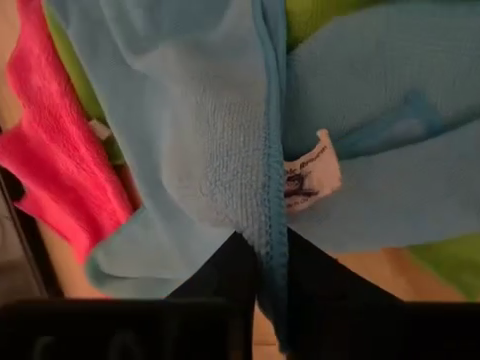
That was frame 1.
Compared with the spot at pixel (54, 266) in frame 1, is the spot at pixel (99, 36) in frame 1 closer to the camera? yes
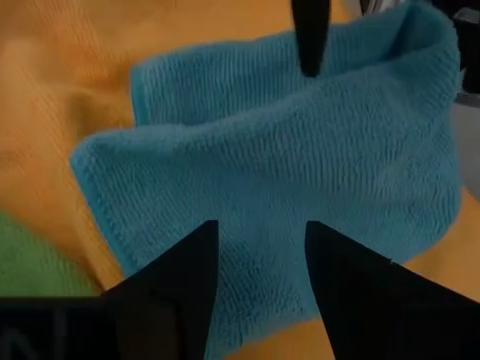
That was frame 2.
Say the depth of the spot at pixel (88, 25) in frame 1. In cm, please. 24.6
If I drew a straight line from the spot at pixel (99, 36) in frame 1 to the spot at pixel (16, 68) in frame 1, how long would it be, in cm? 12.1
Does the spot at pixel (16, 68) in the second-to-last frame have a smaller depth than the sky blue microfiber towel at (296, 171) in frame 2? no
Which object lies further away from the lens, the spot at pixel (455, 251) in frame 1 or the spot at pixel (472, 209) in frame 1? spot at pixel (455, 251) in frame 1
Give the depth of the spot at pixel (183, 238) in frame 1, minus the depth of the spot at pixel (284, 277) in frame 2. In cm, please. 12.8
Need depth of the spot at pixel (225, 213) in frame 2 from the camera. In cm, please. 12.0
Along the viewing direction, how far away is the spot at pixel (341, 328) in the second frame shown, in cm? 7.9
